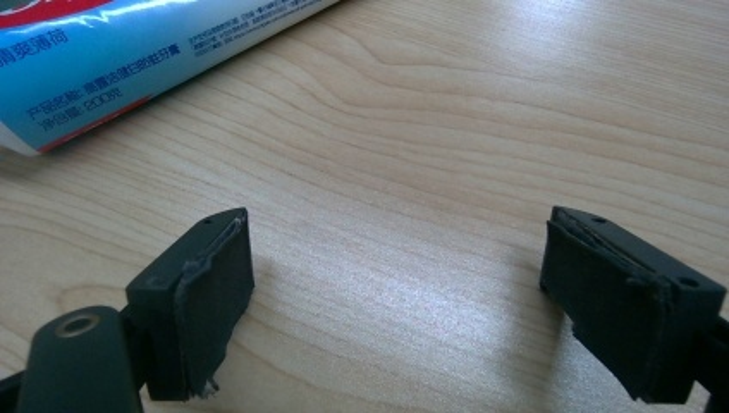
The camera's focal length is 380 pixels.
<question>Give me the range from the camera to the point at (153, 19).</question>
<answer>About 117mm from the camera.</answer>
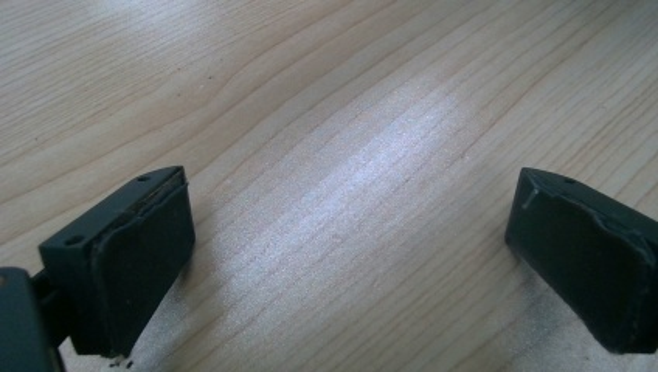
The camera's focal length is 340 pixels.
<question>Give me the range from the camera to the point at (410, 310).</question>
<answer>About 92mm from the camera.</answer>
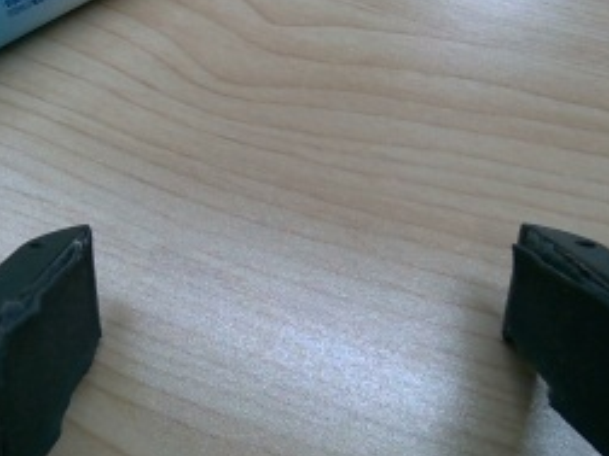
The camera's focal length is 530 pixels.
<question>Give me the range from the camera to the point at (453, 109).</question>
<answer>About 134mm from the camera.</answer>
